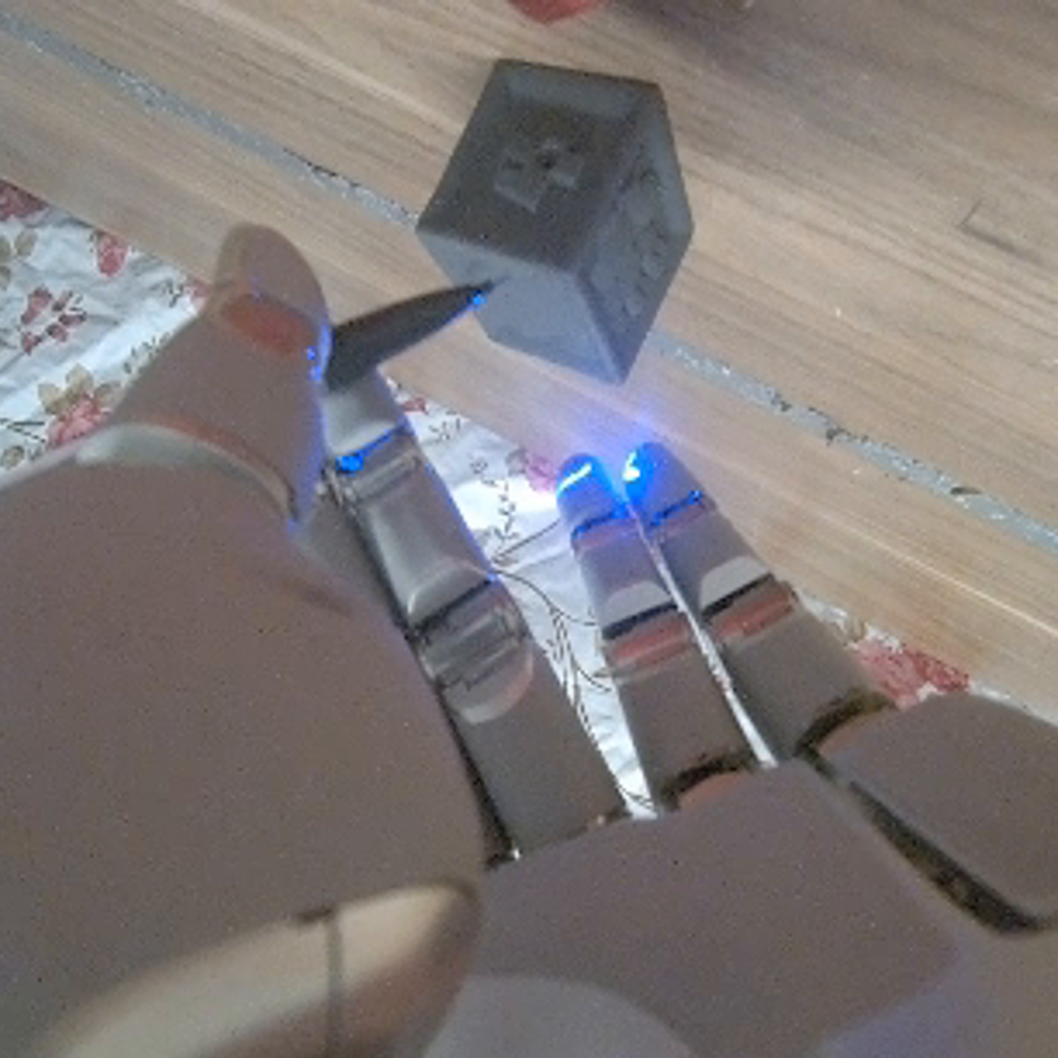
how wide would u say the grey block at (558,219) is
7 centimeters
